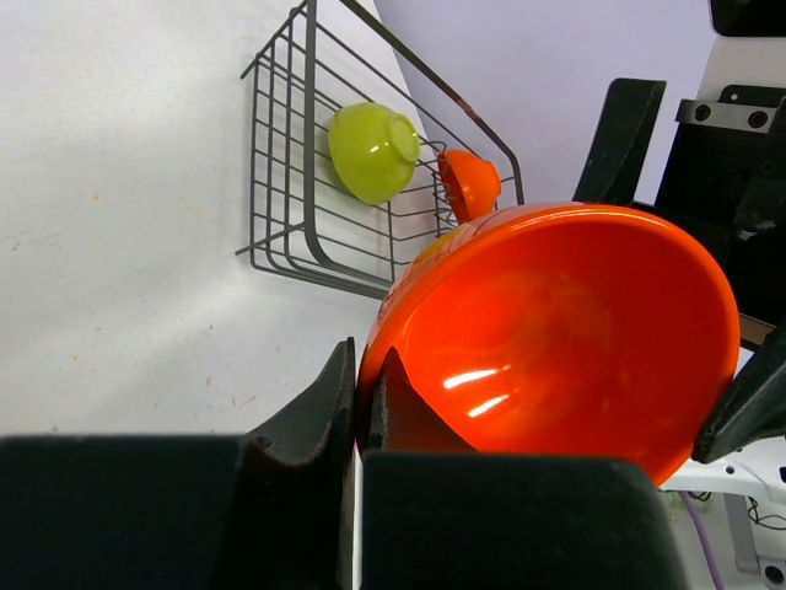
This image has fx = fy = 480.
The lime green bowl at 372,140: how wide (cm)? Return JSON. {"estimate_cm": 9.5}
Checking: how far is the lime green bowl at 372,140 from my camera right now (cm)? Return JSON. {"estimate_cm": 48.3}
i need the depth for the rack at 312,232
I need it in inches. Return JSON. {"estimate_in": 13.2}
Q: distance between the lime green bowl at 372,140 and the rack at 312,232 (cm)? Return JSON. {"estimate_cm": 18.9}
